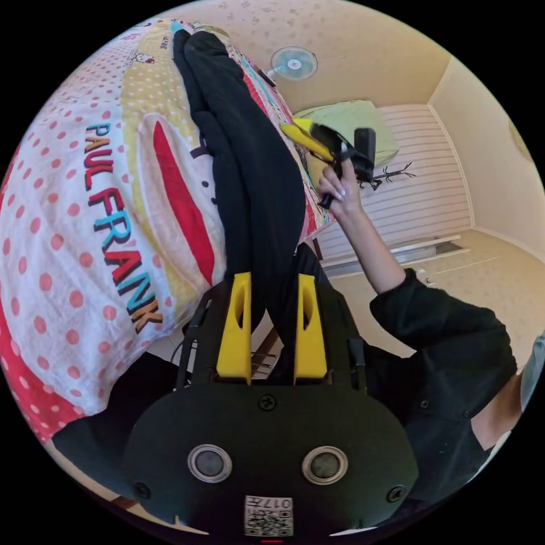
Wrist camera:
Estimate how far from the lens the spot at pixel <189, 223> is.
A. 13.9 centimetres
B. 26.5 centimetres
A. 13.9 centimetres

